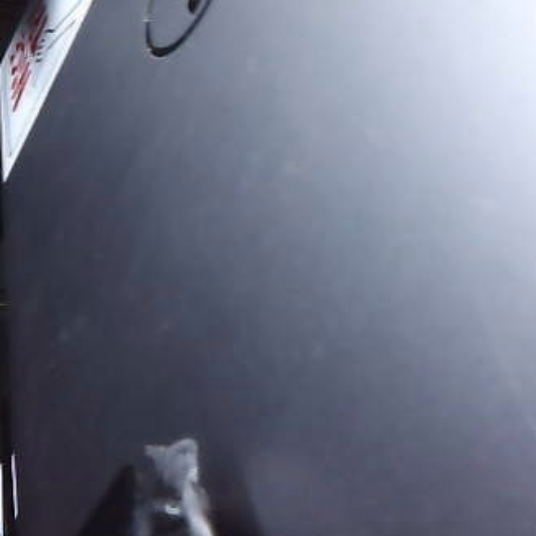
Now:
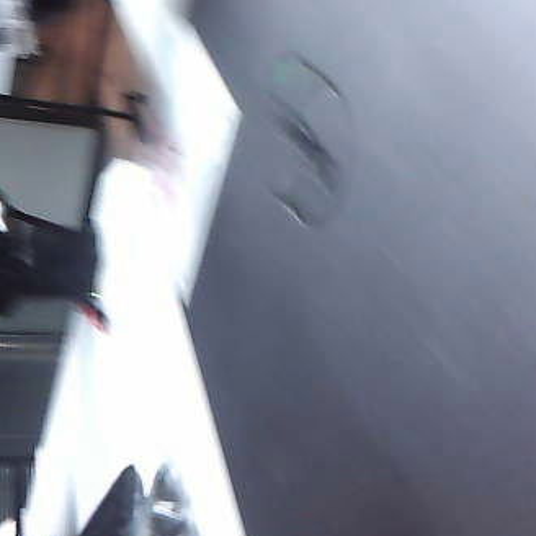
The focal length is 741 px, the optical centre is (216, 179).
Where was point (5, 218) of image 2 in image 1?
out of view
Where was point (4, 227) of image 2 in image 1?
out of view
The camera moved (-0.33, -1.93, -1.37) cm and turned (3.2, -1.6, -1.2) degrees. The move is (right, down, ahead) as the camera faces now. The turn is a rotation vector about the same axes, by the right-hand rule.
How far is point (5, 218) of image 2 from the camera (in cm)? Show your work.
Same point in image 1: out of view, so can't triangulate
Depth by eye ≈ 54.6 cm
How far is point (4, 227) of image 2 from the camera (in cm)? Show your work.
Same point in image 1: out of view, so can't triangulate
Depth by eye ≈ 53.5 cm
